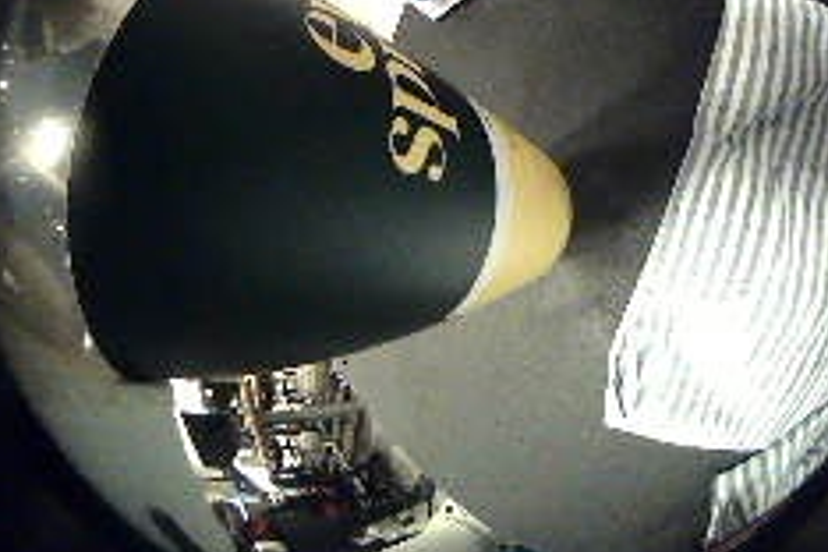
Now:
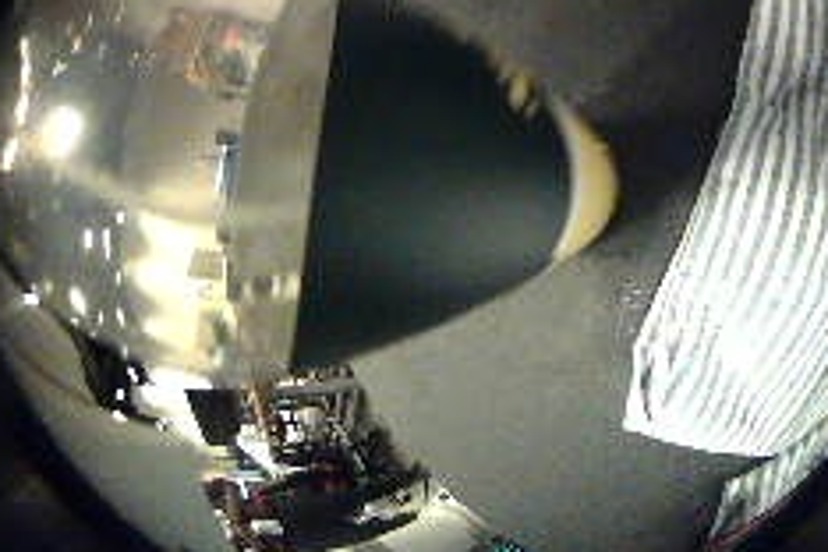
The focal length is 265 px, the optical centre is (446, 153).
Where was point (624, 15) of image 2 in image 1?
[598, 57]
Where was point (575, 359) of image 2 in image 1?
[556, 367]
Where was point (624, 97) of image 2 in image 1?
[596, 133]
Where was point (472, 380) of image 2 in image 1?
[465, 390]
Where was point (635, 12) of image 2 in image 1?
[608, 54]
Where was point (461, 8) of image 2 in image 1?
[452, 47]
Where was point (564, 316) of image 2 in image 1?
[545, 329]
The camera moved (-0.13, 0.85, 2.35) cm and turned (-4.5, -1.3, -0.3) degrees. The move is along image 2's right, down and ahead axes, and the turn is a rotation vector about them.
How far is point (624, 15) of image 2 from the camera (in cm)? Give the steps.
In image 1: (598, 57)
Lens distortion: too large to triangulate
Depth by eye ~ 15.0 cm
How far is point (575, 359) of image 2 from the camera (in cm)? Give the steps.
In image 1: (556, 367)
Lens distortion: too large to triangulate
Depth by eye ~ 12.6 cm
